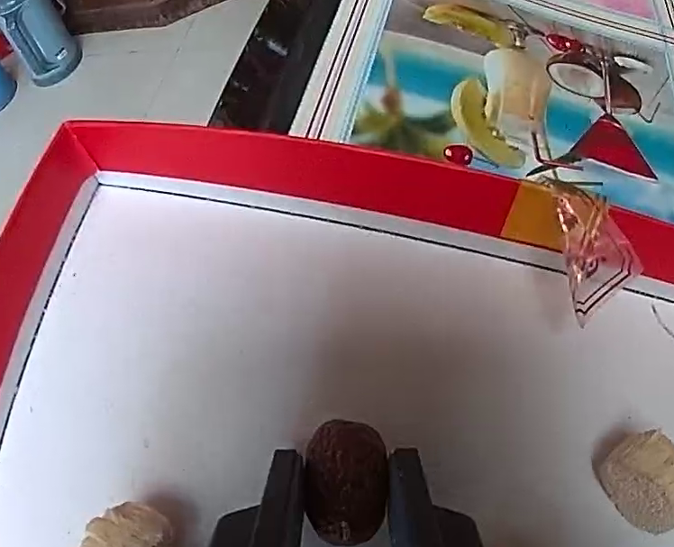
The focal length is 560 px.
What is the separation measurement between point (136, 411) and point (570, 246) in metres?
0.12

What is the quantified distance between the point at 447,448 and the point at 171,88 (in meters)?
1.28

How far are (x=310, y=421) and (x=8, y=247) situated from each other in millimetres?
93

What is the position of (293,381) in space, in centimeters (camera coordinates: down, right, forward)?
(2.7, -1.1, 13.5)

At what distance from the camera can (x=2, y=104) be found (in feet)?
4.23

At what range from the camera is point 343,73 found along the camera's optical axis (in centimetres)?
18.6

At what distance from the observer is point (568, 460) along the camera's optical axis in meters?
0.12

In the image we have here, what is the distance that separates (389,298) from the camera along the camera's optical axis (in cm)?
14.4

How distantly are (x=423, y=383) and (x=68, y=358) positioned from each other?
0.319ft

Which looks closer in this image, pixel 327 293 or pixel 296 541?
pixel 296 541

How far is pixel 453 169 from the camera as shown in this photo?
13.0cm

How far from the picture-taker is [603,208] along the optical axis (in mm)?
123

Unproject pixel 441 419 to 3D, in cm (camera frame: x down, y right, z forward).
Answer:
(3.5, 2.5, 12.9)

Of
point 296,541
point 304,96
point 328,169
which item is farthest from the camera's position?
point 304,96

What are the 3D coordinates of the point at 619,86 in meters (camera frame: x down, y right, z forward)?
(-0.078, 0.113, 0.195)

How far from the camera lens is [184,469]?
12.7 centimetres

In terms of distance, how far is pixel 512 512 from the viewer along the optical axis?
0.12 metres

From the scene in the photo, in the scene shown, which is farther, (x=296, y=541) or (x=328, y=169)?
(x=328, y=169)

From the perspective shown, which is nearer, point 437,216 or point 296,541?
point 296,541

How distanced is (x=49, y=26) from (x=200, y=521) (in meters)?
1.46

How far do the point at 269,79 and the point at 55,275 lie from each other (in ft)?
0.35

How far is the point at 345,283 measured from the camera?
0.15 meters

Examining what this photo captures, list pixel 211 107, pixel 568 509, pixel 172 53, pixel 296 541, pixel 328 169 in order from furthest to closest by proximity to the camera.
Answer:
pixel 172 53, pixel 211 107, pixel 328 169, pixel 568 509, pixel 296 541
